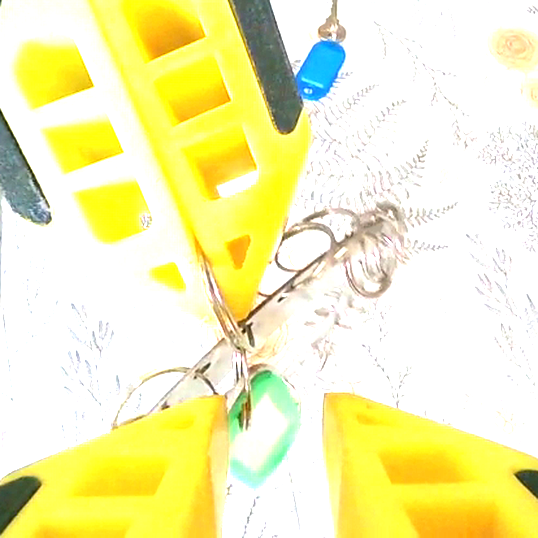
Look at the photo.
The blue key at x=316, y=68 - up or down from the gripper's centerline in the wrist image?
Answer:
Up.
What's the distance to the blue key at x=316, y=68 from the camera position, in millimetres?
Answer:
About 307 mm.
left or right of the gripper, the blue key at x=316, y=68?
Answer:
Right.
